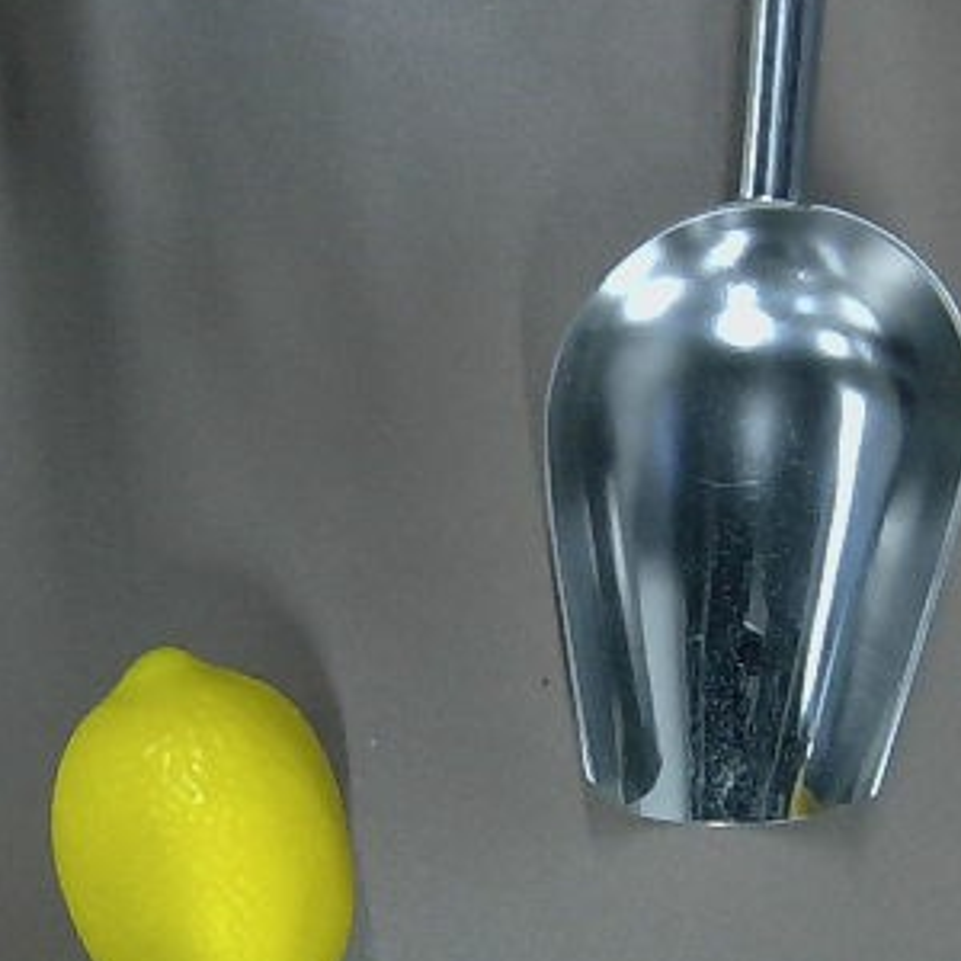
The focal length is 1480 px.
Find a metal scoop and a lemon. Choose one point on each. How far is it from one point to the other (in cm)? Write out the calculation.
Metal scoop: at (763, 376), depth ~ 32.8 cm
Lemon: at (197, 808), depth ~ 31.0 cm
Difference in the image plane ~ 15.4 cm
Depth difference = 32.8 - 31.0 = 1.8 cm
Distance = sqrt(difference in the image plane**2 + depth difference**2) = sqrt(15.4**2 + 1.8**2) = 15.5 cm
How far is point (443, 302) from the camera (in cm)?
37.1
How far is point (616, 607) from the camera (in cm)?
34.7
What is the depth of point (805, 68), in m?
0.324
